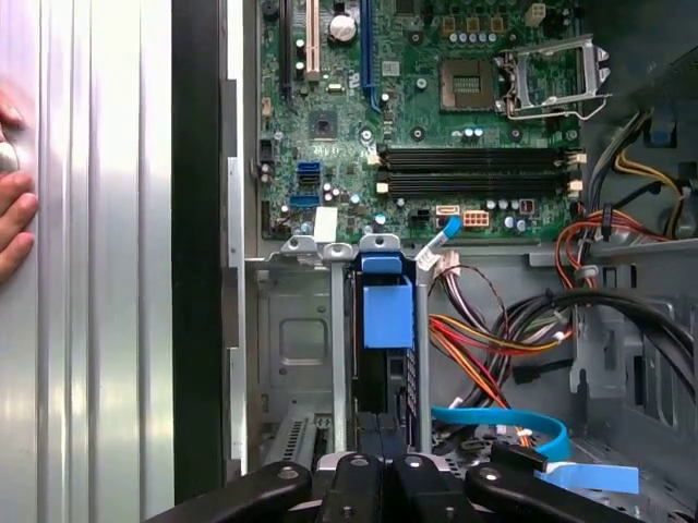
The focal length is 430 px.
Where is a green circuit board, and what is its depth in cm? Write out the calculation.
Position in the image: (325, 122)
Opposite edges: (260, 120), (576, 120)
Span in pixels = 576 - 260 = 316 px
Real span: about 23.9 cm
Distance = focal length * real span / span in pixels = 430 * 23.9 / 316 = 32.5 cm
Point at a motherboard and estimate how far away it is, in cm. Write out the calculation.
Position in the image: (390, 130)
Opposite edges: (260, 119), (579, 121)
Span in pixels = sqrt((579 - 260)^2 + (121 - 119)^2) = 319 px
Real span: about 24.2 cm
Distance = focal length * real span / span in pixels = 430 * 24.2 / 319 = 32.6 cm
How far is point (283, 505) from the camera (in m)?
0.10
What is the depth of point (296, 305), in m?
0.34
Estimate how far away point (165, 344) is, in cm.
33.7
